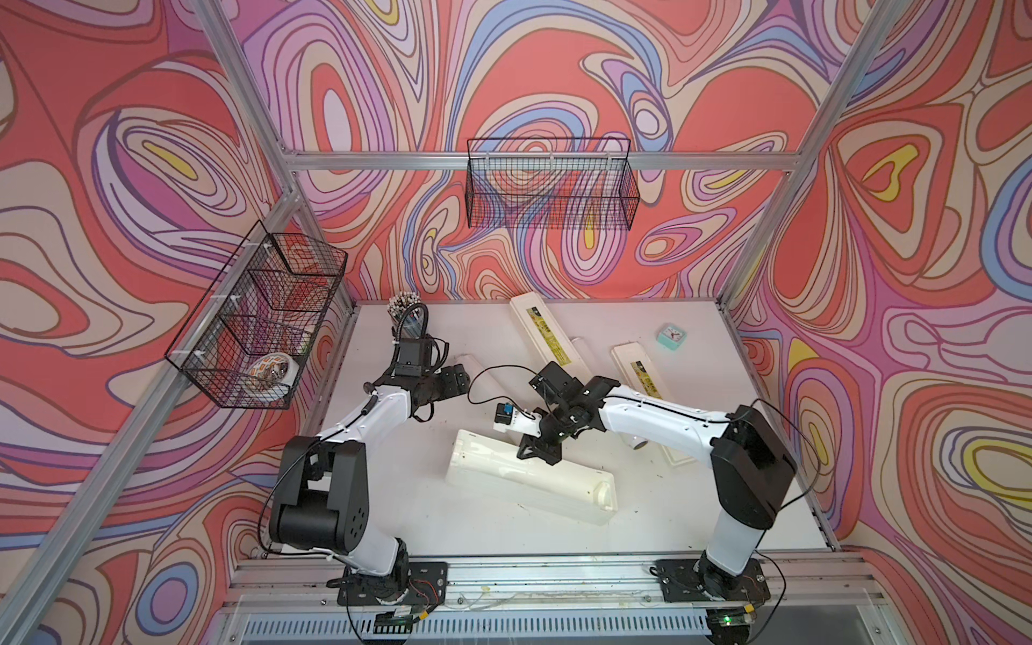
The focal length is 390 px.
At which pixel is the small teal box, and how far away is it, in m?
(671, 337), 1.112 m
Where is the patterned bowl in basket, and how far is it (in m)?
(281, 367), 0.740 m
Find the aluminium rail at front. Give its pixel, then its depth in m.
(480, 588), 0.748 m
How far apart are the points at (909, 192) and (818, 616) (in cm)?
77.0
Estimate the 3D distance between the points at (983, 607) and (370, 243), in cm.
137.9
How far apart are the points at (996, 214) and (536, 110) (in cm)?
77.2
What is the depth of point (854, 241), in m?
0.780
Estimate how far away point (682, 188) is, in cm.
99.4
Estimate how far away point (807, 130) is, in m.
0.872
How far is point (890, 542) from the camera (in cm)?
71.4
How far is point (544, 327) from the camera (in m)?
1.049
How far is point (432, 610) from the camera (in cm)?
72.3
